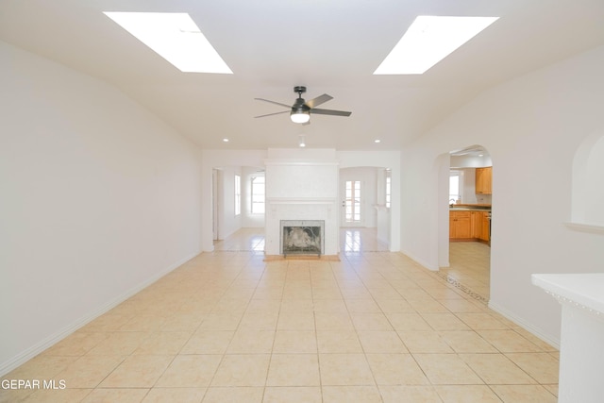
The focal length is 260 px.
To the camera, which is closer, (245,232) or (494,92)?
(494,92)

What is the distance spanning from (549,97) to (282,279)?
403 centimetres

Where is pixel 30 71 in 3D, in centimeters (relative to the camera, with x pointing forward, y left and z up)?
(230, 240, 115)

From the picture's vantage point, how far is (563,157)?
2.39 m

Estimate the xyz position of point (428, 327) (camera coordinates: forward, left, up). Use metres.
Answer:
(2.80, -1.37, -1.36)

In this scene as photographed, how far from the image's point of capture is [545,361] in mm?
2250

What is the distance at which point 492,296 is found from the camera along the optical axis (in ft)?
10.7

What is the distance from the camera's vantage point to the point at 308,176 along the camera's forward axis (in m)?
5.74

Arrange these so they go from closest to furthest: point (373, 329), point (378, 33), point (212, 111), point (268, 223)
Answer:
point (378, 33), point (373, 329), point (212, 111), point (268, 223)

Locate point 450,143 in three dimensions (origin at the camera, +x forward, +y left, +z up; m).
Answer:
(4.14, -2.36, 0.92)

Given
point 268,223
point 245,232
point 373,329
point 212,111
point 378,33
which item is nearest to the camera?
point 378,33

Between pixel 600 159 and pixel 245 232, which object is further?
pixel 245 232

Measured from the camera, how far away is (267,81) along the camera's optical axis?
314 centimetres

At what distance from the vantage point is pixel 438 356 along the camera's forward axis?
7.61ft

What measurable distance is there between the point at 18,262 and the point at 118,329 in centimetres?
111

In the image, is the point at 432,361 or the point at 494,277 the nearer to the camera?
the point at 432,361

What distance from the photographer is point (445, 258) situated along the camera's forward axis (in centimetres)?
507

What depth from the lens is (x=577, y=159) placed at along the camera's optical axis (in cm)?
230

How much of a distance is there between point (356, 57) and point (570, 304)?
2427mm

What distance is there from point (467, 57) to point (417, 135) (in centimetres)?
274

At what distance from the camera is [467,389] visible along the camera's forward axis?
1.94 m

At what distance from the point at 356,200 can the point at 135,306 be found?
8.21 meters

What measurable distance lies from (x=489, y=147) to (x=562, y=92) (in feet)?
3.05
